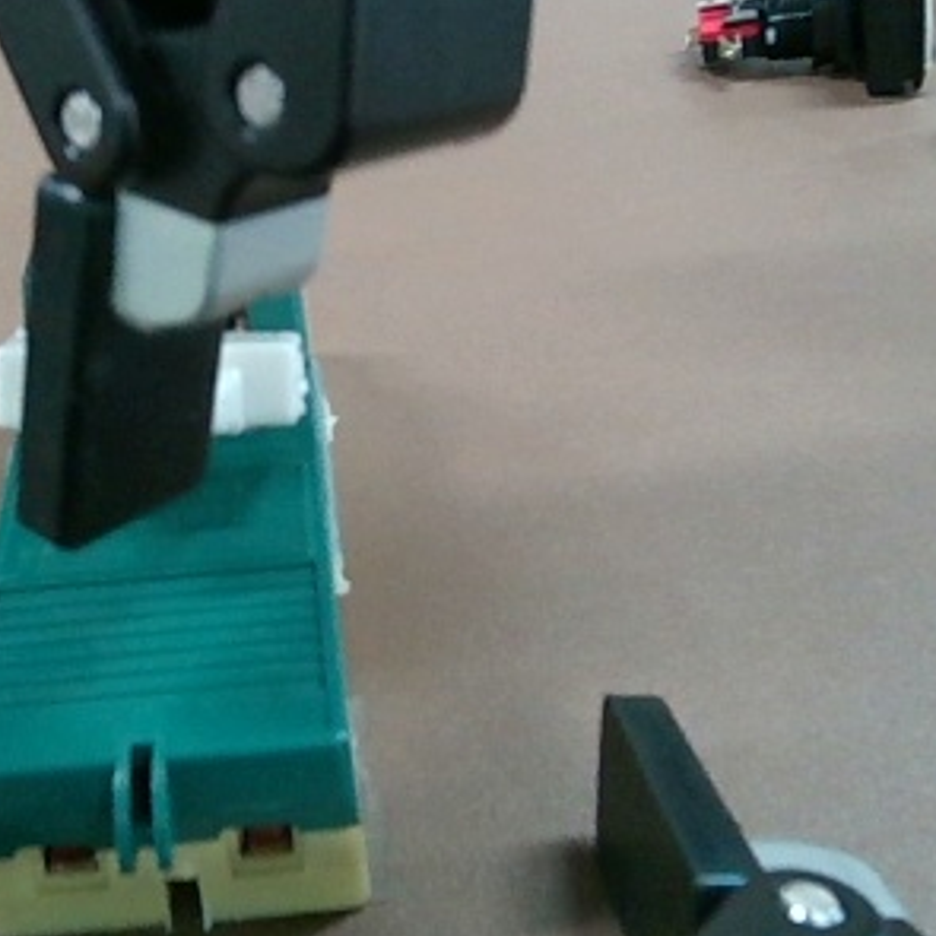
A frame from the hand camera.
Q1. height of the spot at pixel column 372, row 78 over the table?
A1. Approximately 9.7 centimetres.

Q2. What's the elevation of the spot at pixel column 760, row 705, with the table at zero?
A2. Approximately 0.0 centimetres.

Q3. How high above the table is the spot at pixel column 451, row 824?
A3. Approximately 0.0 centimetres.

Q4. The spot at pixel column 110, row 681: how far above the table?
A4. Approximately 3.0 centimetres.

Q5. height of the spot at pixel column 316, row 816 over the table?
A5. Approximately 2.1 centimetres.

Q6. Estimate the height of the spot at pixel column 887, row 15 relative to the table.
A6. Approximately 2.2 centimetres.

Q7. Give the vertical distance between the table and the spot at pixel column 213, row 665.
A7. Approximately 3.1 centimetres.

